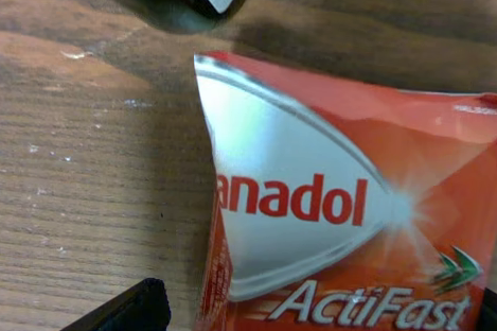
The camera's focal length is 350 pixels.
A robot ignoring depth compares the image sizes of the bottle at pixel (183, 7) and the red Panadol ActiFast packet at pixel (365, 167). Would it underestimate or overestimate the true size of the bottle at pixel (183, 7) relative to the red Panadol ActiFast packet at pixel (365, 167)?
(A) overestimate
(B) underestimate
(B) underestimate
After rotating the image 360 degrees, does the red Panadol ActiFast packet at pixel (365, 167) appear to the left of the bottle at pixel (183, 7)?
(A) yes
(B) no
(B) no
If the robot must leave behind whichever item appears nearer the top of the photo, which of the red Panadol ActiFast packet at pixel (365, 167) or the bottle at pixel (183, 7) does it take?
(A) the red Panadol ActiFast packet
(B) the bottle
(A) the red Panadol ActiFast packet
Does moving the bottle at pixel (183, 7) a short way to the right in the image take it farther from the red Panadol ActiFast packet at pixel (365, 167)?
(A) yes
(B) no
(B) no
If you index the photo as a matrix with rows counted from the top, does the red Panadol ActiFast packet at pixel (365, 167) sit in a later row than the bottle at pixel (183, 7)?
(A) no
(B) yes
(B) yes
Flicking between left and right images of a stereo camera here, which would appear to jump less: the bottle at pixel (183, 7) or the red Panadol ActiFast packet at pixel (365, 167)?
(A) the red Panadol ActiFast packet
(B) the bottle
(B) the bottle
